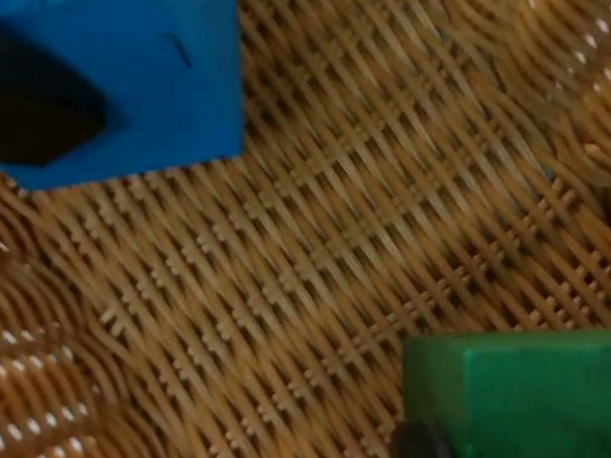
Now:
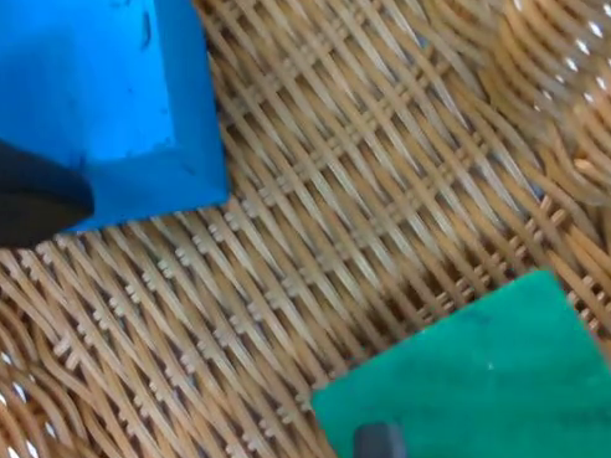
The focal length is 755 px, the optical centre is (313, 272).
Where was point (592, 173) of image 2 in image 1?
[600, 156]
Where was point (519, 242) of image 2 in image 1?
[532, 220]
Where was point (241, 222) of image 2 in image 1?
[273, 201]
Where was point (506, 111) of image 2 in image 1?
[520, 99]
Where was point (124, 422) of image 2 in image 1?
[164, 384]
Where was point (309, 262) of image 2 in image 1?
[337, 237]
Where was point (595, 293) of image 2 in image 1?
[602, 267]
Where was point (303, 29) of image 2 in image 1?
[333, 24]
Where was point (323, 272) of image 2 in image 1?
[349, 247]
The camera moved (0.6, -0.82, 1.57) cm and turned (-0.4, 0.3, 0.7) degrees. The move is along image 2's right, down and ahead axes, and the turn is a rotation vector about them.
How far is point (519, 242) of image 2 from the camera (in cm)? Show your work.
In image 1: (532, 220)
Lens distortion: small
With the camera's turn undone = (532, 220) rotated by (0.4, -0.3, -0.7) degrees = (527, 212)
Disparity in y = 212 - 242 = -30 px
Pixels from centre = 212 - 272 = -60 px
Depth = (focal length * move down - pixels from centre * move ahead) / disparity = (755 * (-0.82) - (-60) * 1.57) / (-30) = (-619.1 - (-94.2)) / (-30) = -524.9 / (-30) = 17.5 cm
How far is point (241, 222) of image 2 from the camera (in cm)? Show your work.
In image 1: (273, 201)
Lens distortion: small
With the camera's turn undone = (273, 201) rotated by (0.4, -0.3, -0.7) degrees = (268, 196)
Disparity in x = 268 - 241 = 27 px
Pixels from centre = 268 - 313 = -45 px
Depth = (focal length * move right - pixels from centre * move ahead) / disparity = (755 * 0.6 - (-45) * 1.57) / 27 = (453 - (-70.65)) / 27 = 523.65 / 27 = 19.4 cm
